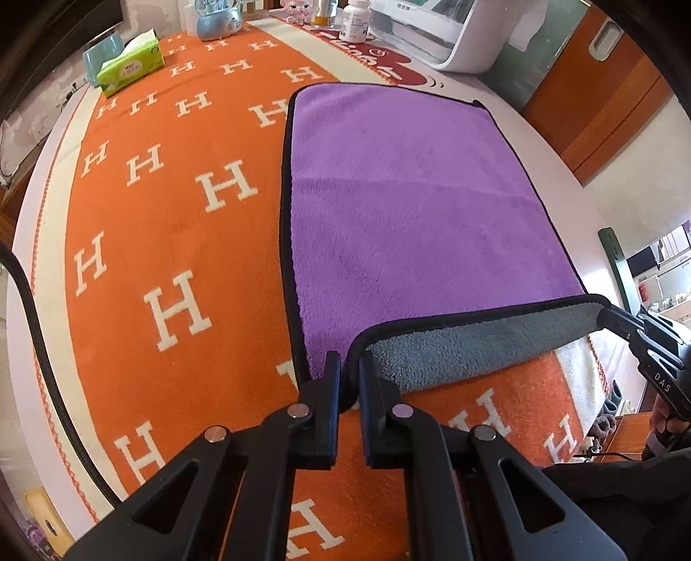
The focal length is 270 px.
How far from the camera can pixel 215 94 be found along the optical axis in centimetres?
23.6

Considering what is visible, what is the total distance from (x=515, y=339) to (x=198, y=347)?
202 mm

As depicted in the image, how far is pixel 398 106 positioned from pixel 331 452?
1.075ft

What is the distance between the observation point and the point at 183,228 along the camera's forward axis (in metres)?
0.18

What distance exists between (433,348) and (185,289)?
16.4 centimetres

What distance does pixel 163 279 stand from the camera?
0.533 ft

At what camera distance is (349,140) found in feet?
0.72

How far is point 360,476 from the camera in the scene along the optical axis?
0.460 ft

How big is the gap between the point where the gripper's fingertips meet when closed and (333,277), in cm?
6.3

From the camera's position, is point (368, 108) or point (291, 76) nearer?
point (368, 108)

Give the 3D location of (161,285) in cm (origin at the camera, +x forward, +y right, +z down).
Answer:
(16.1, -13.3, -0.5)

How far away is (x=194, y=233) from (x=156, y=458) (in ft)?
0.56

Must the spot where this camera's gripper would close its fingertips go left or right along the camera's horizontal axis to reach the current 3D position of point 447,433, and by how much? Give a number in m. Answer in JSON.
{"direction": "right", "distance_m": 0.033}

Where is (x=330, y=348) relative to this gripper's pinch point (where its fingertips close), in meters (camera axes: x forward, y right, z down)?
(0.030, -0.008, 0.000)

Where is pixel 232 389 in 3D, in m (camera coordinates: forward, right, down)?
(0.148, -0.070, 0.061)

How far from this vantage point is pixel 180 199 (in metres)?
0.18

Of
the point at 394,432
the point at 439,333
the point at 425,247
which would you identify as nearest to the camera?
the point at 394,432

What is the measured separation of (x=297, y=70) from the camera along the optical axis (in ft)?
0.88

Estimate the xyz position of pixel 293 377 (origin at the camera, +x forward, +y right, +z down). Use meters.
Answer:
(0.156, -0.031, 0.052)

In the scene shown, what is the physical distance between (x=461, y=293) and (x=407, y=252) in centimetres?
5.2

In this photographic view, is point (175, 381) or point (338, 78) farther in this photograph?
point (338, 78)

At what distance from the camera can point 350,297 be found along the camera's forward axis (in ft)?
0.56

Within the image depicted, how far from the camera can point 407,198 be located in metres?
0.20

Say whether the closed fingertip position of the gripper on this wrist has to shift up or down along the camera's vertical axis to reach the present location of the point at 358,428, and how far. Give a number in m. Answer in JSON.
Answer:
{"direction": "down", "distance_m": 0.050}

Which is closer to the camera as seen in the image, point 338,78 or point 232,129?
point 232,129

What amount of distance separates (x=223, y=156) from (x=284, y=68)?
8.00 inches

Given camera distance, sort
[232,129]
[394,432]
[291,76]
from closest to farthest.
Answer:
[394,432] → [232,129] → [291,76]
